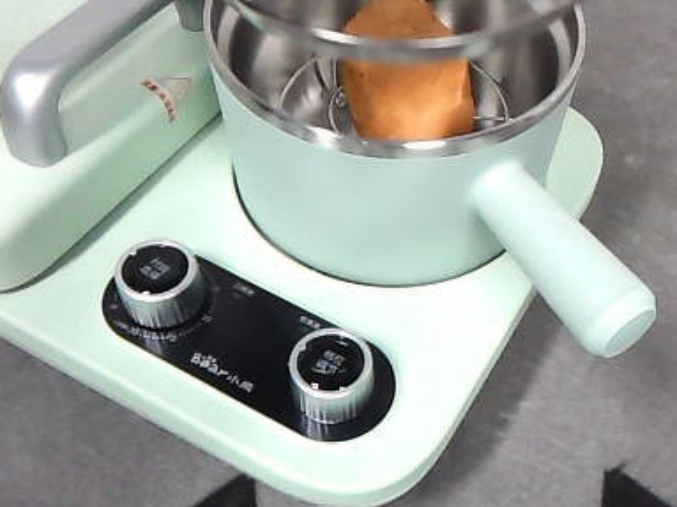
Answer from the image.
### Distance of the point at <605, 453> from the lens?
36.3 cm.

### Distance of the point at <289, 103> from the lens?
37.2 cm.

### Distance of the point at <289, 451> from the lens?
30.9 cm.

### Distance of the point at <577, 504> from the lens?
34.8 cm.

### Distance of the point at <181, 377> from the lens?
33.1 cm.

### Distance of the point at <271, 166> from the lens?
32.7 cm.

